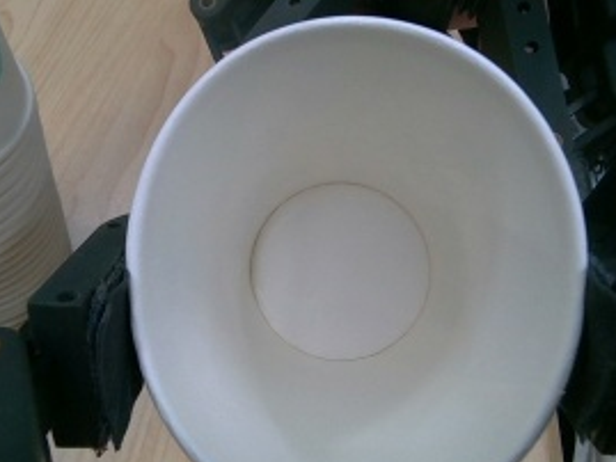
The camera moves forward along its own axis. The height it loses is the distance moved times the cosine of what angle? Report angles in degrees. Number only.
36
